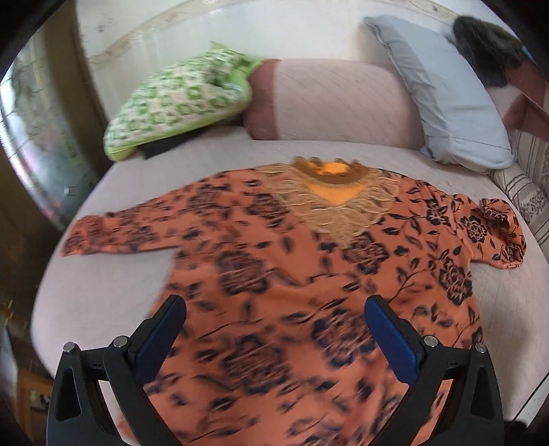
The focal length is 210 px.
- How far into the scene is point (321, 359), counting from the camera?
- It's about 177 mm away.
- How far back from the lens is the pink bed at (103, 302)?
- Around 253 mm.
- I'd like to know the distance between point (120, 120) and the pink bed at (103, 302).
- Estimated: 558 mm.
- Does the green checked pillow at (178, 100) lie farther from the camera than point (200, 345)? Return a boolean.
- True
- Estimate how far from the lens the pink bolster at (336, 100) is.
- Around 451 mm.
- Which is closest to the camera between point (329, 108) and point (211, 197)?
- Point (211, 197) is nearer the lens.
